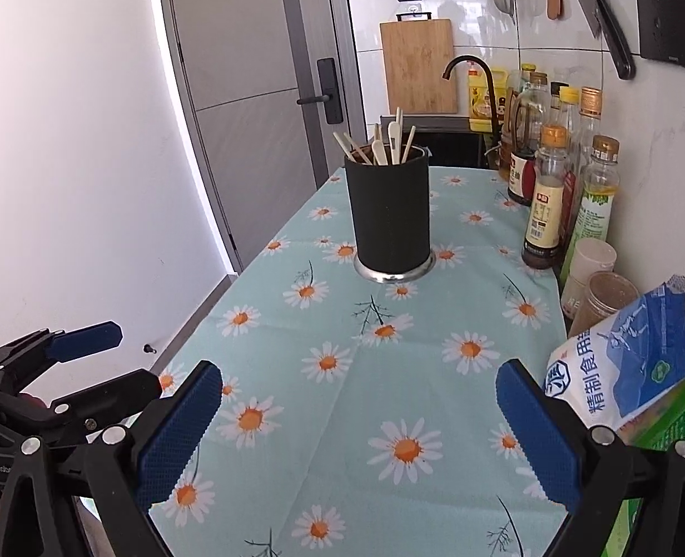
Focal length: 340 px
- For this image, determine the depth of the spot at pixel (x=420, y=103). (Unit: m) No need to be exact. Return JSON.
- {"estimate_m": 1.10}
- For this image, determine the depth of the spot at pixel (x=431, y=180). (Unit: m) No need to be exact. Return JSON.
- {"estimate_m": 0.72}
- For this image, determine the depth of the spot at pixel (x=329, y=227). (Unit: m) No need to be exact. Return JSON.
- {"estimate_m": 0.61}
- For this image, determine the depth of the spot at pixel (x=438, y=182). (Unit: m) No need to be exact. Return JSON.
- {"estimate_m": 0.71}
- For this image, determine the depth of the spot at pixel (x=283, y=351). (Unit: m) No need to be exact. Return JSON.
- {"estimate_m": 0.39}
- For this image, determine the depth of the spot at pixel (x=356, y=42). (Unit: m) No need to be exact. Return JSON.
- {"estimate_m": 1.05}
